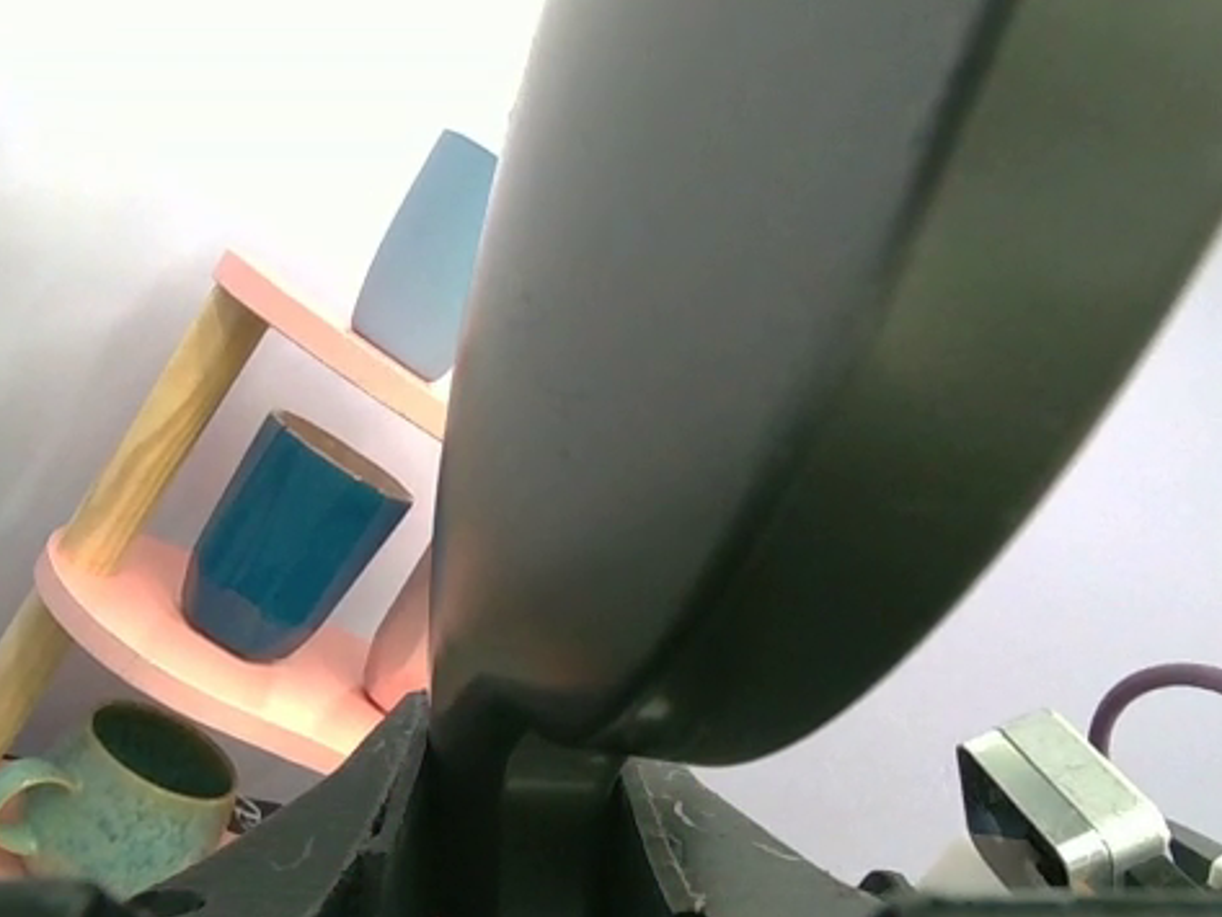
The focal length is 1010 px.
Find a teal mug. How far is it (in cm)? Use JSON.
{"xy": [125, 804], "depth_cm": 50.6}
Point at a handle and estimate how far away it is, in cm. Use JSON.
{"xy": [16, 778], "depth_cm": 47.9}
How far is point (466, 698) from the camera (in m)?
0.109
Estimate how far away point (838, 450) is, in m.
0.062
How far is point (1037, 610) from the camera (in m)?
0.907
